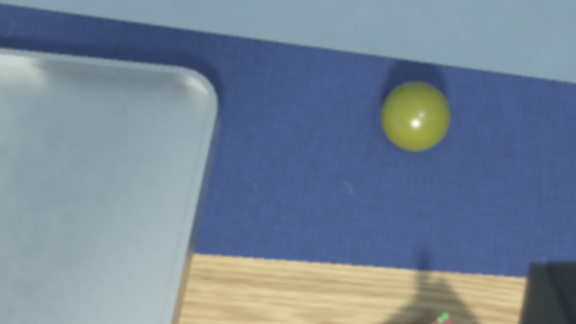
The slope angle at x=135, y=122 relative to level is 0 degrees.
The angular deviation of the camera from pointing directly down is 22 degrees.
